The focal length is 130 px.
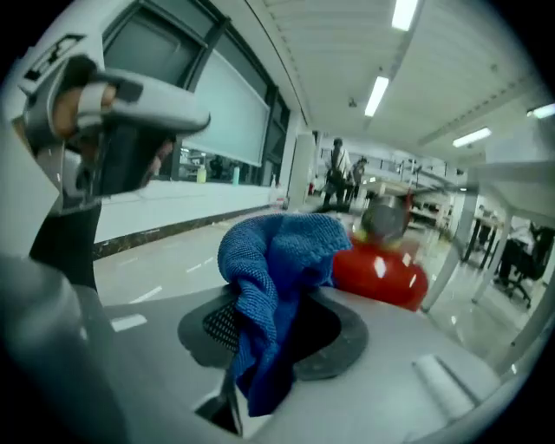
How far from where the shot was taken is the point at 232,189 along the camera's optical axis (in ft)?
4.44

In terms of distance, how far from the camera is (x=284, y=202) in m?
2.25

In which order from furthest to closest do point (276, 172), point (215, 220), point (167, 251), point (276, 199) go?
point (276, 172) → point (276, 199) → point (215, 220) → point (167, 251)

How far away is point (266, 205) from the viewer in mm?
2190

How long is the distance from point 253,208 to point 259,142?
1222 millimetres

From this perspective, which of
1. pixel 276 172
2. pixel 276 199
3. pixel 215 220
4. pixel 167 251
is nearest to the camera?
pixel 167 251

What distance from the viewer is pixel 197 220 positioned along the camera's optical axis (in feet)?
3.33

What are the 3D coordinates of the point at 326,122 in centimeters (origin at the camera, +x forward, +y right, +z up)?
(327.0, 149.6, 283.8)

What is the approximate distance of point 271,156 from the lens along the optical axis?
2.59 metres

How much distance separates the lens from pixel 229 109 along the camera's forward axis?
1.34 metres

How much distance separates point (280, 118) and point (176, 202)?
9.386 feet

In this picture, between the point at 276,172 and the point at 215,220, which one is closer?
the point at 215,220

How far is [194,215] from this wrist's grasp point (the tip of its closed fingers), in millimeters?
1099

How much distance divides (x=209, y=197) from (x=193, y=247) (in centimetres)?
50.6

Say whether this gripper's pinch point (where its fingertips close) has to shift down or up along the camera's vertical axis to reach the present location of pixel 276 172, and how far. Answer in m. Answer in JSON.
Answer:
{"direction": "up", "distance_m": 1.140}

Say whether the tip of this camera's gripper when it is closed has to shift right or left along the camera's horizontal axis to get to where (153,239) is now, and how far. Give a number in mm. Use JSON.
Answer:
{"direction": "left", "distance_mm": 798}

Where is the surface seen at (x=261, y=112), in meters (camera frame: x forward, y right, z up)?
(1.893, -0.246, 1.814)

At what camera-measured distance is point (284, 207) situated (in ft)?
7.50

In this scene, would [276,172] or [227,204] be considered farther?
[276,172]

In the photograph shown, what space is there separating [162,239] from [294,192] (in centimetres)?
263.8

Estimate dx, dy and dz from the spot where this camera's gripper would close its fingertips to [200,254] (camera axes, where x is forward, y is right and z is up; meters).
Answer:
(0.605, -0.440, -0.162)

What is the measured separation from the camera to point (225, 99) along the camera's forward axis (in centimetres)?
122.3

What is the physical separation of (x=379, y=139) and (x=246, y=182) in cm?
426.8

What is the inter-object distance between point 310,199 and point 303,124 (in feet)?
6.91

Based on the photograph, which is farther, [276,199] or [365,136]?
[365,136]

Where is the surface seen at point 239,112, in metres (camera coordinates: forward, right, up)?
(1.500, -0.497, 1.464)

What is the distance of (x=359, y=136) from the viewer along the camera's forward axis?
3461 mm
